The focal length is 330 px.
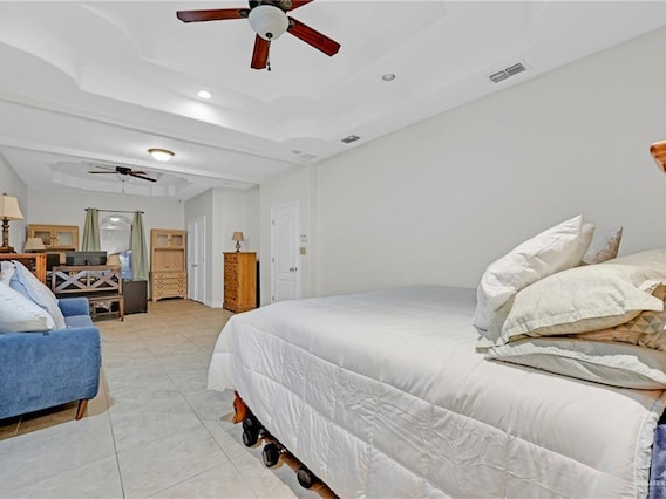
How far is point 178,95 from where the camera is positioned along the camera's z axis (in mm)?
3264

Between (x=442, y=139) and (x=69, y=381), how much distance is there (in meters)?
3.62

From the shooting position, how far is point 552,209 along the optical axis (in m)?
2.58

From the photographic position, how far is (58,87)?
2.71 metres

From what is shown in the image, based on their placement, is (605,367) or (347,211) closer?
(605,367)

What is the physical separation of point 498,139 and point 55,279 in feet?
20.8

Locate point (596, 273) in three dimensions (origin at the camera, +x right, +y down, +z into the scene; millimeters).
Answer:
(719, 66, 925)

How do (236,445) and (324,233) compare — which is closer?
(236,445)

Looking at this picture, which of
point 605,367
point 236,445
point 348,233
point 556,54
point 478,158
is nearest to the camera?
point 605,367

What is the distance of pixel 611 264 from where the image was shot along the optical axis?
1073mm

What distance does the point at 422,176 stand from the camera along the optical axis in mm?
3498

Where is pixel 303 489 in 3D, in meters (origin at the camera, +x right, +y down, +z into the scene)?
(-0.14, 1.13, 1.57)

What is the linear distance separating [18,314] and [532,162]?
3.75 metres

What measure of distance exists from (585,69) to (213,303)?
648 cm

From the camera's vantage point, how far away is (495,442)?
2.91ft

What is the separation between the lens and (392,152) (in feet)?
12.6

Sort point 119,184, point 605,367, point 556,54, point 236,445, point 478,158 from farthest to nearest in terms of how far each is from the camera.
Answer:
point 119,184 → point 478,158 → point 556,54 → point 236,445 → point 605,367

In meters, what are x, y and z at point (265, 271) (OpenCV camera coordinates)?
(-1.22, 0.39, 5.99)

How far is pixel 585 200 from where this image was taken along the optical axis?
2421mm

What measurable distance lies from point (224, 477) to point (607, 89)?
133 inches

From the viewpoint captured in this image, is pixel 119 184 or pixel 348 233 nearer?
pixel 348 233

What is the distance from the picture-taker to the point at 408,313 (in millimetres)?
1778

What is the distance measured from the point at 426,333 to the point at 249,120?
3305 mm
